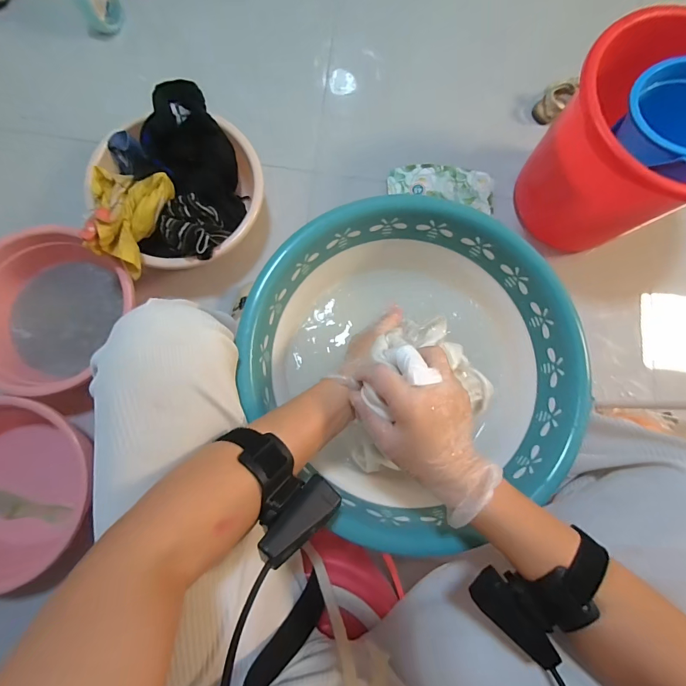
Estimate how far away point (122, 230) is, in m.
0.589
